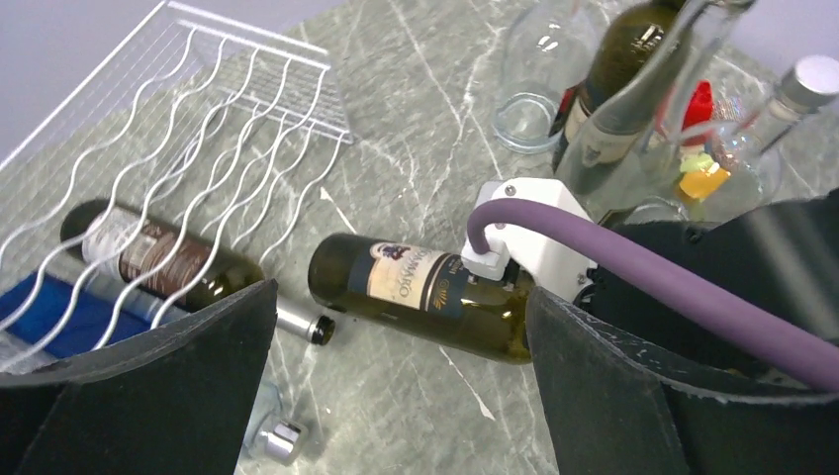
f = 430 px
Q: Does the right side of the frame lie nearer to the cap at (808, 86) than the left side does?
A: yes
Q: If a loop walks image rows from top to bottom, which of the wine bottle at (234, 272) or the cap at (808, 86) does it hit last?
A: the wine bottle
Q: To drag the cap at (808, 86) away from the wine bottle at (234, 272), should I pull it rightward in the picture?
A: yes
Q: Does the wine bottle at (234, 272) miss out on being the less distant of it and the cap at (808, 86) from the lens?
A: yes
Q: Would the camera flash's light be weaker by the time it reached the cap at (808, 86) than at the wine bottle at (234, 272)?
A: no
